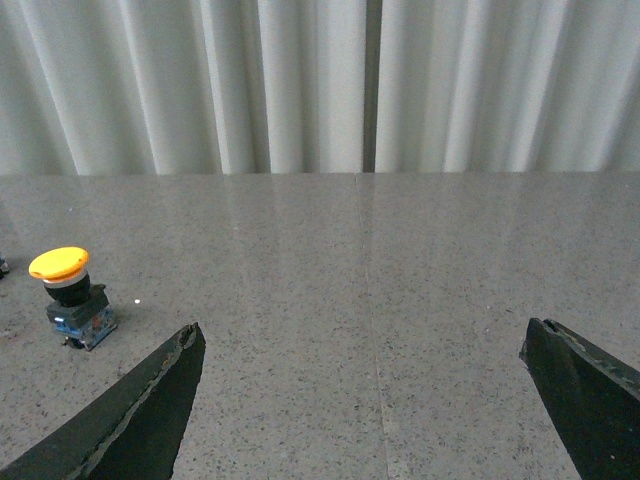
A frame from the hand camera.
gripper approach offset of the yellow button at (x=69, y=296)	15.8 cm.
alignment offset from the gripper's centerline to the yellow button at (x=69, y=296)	Left 19.5 cm and down 11.1 cm.
